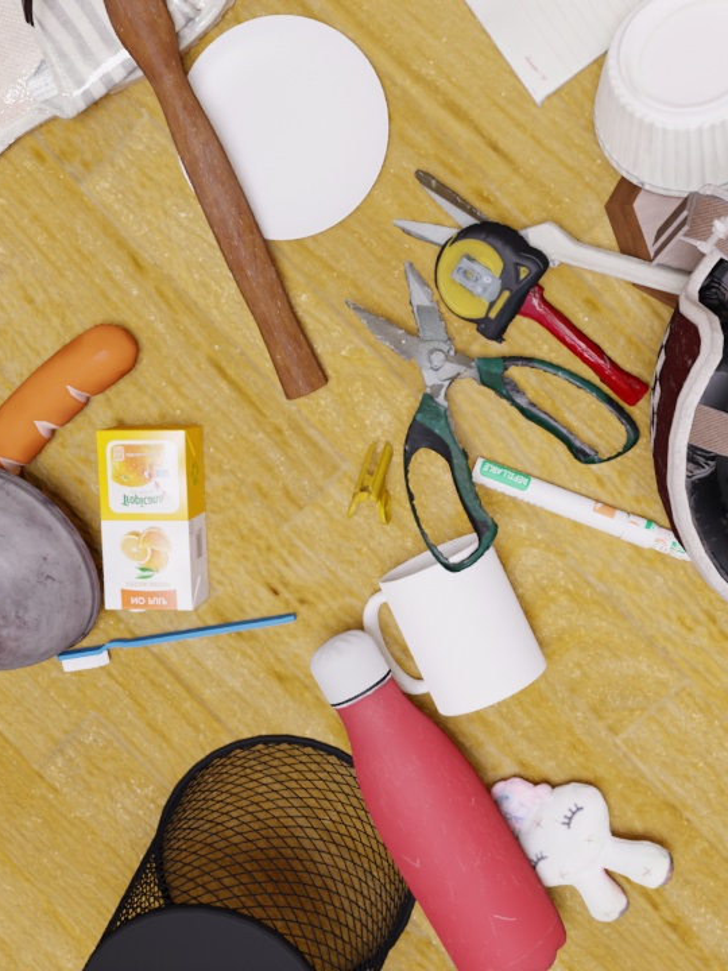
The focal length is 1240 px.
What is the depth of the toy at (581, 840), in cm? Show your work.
Opposite edges: (492, 785), (627, 905)
Real size parallel to the image plane ≈ 11.6 cm
Size in pixels = √((627 − 492)² + (905 − 785)²) = 181 px
Distance from the camera = focal length × real size ÷ size in pixels = 1240 × 11.6 ÷ 181 = 79.5 cm
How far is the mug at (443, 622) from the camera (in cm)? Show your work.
Opposite edges: (417, 555), (486, 707)
Real size parallel to the image plane ≈ 10.5 cm
Size in pixels = √((486 − 417)² + (707 − 555)²) = 167 px
Distance from the camera = focal length × real size ÷ size in pixels = 1240 × 10.5 ÷ 167 = 78.0 cm
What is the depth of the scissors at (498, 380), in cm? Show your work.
Opposite edges: (348, 305), (637, 438)
Real size parallel to the image plane ≈ 19.5 cm
Size in pixels = √((637 − 348)² + (438 − 305)²) = 318 px
Distance from the camera = focal length × real size ÷ size in pixels = 1240 × 19.5 ÷ 318 = 76.0 cm
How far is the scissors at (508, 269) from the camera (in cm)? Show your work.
Opposite edges: (397, 220), (639, 402)
Real size parallel to the image plane ≈ 18.4 cm
Size in pixels = √((639 − 397)² + (402 − 220)²) = 303 px
Distance from the camera = focal length × real size ÷ size in pixels = 1240 × 18.4 ÷ 303 = 75.3 cm
